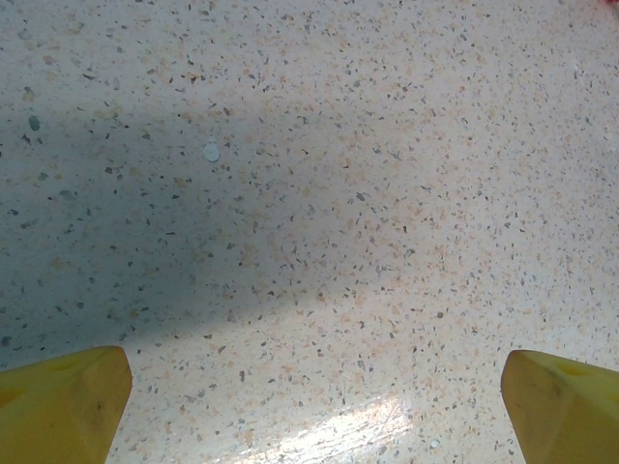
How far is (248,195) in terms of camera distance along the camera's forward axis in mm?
163

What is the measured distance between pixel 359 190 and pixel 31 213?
0.13m

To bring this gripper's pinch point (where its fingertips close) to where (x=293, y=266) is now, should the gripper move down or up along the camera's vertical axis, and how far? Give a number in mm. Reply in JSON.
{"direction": "up", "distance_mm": 19}

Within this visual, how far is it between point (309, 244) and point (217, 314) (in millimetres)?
50

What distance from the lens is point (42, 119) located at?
5.40 inches

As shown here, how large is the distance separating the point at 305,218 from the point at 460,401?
0.12 meters

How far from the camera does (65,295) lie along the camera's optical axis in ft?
0.44

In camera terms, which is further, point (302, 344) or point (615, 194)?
point (615, 194)

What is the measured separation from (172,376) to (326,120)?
130 millimetres

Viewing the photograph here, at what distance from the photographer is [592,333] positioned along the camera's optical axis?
0.23 meters

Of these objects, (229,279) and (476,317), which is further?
(476,317)

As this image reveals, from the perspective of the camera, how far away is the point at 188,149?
15.5 centimetres

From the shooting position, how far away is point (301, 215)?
0.560ft

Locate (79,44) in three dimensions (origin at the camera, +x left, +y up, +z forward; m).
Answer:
(0.089, 0.072, 0.144)

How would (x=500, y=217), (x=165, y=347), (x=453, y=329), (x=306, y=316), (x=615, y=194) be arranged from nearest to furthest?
1. (x=165, y=347)
2. (x=306, y=316)
3. (x=453, y=329)
4. (x=500, y=217)
5. (x=615, y=194)

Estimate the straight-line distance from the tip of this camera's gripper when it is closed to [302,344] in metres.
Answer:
0.07

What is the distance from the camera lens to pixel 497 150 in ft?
0.72

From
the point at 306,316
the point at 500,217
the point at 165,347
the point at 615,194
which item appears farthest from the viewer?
the point at 615,194

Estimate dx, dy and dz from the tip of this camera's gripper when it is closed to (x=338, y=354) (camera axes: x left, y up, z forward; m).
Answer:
(-0.012, -0.021, 0.077)

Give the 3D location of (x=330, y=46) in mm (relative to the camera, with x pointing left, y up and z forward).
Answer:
(-10, 91, 186)

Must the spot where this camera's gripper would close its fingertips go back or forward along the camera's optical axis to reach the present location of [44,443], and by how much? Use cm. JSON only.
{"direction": "back", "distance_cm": 2.6}

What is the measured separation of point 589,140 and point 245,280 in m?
0.25

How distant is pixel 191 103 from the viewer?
0.16 m

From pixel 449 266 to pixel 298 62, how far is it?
12.8cm

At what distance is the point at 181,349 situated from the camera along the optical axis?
0.15 meters

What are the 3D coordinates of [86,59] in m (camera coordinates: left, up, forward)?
(0.087, 0.067, 0.145)
